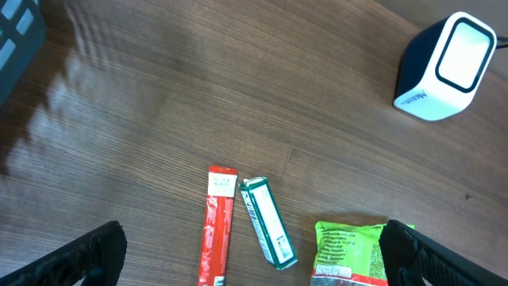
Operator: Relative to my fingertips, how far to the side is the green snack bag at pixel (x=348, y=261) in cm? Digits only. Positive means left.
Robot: -11.2
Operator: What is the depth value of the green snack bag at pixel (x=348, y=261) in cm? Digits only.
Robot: 30.6
